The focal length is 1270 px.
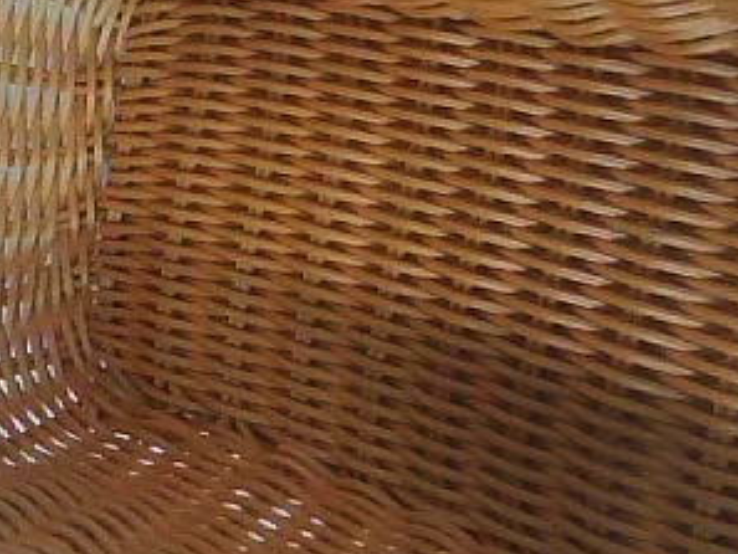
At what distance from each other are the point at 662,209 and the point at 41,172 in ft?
0.562

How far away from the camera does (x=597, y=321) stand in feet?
0.958

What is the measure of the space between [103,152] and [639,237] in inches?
6.27

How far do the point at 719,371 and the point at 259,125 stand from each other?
135mm

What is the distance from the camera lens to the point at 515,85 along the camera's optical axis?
30.1cm

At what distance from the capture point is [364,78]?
0.322 metres

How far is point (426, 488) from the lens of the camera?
31.6 cm

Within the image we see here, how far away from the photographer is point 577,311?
0.295 metres

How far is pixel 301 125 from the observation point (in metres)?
0.333

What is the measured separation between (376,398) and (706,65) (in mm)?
113

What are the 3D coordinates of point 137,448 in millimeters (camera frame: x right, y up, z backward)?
(-63, -47, -345)

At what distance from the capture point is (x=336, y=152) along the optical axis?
12.82 inches

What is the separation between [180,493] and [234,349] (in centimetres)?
4.2

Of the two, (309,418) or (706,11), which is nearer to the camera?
(706,11)

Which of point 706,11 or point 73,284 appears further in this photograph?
point 73,284

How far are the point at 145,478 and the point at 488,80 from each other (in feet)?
0.442

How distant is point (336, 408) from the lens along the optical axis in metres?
0.328

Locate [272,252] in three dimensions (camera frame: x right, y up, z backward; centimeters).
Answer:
(-2.6, 0.7, -33.7)

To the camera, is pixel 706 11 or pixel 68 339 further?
pixel 68 339

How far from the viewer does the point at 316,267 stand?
12.98 inches

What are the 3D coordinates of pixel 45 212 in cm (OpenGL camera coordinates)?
(-9.2, 1.8, -35.7)
